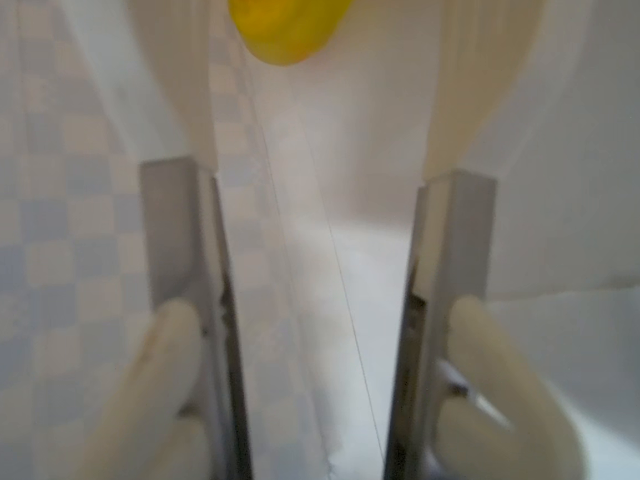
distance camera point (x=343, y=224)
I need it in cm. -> 17.2 centimeters, roughly.
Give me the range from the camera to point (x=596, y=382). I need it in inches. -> Around 4.4 inches.
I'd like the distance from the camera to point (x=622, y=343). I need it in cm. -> Maybe 10.2 centimeters.
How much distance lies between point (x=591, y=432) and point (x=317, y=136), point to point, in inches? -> I'd say 5.5 inches.
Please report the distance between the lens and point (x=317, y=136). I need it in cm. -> Around 16.8 centimeters.
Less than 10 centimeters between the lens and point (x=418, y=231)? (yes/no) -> Yes.
